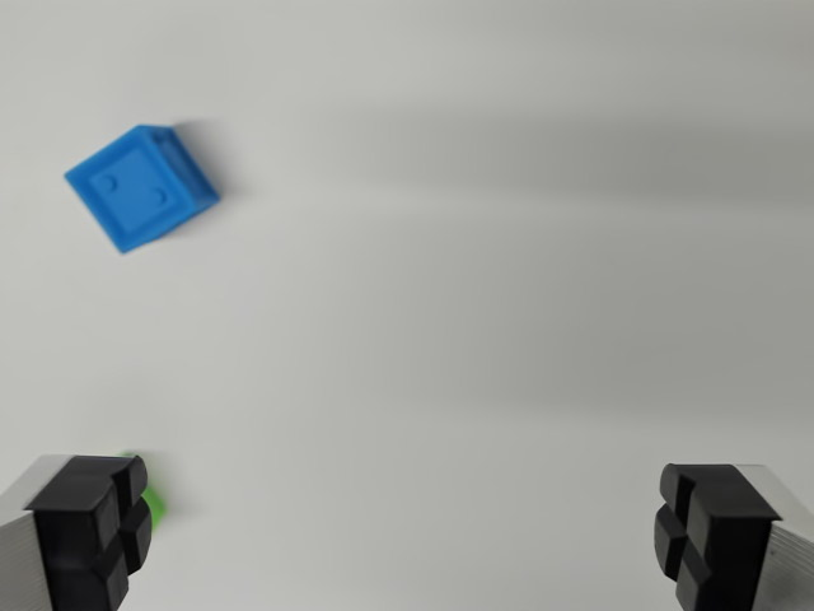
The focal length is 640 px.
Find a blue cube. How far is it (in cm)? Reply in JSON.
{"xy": [140, 186], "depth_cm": 36.7}
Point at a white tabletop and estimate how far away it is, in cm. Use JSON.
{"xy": [483, 318], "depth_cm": 43.7}
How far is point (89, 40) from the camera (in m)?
0.396
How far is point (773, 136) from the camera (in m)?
0.414
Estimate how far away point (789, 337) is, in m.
0.444
